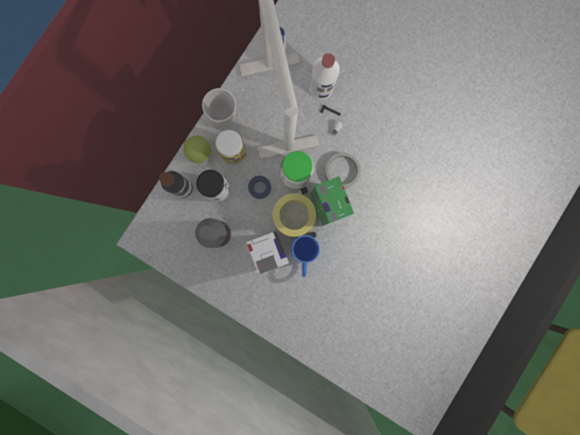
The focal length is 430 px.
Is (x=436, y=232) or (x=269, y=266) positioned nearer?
(x=269, y=266)

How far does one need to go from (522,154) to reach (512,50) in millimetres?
286

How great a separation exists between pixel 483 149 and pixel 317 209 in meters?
0.478

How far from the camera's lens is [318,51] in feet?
3.769

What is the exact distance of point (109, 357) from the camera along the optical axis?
79.9 cm

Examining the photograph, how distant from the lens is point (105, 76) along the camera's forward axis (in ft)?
3.795

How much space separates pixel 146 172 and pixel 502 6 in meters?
1.408

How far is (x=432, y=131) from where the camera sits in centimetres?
114.2

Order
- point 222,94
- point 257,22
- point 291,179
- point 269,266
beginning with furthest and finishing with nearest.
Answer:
point 257,22, point 222,94, point 291,179, point 269,266

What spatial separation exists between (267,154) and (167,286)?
2.324ft

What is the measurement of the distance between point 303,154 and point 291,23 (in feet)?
1.318

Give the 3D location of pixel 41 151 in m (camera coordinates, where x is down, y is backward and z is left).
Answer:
(-0.168, -1.095, 0.634)

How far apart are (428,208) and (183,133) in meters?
1.231

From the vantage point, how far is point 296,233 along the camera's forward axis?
1070mm

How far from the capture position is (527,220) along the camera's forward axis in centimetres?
113.3

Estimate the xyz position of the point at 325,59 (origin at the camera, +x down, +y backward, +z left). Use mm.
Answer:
(-355, -965, -79)

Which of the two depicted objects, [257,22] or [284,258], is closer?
[284,258]

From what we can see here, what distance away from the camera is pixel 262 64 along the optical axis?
1131mm

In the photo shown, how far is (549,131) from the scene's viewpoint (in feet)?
3.768

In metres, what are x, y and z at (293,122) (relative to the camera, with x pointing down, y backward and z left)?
(-0.190, -0.861, -0.008)

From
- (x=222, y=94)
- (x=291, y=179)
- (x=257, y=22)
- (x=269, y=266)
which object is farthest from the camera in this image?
(x=257, y=22)

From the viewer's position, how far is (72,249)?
204.0 cm

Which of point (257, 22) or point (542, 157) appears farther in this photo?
point (257, 22)
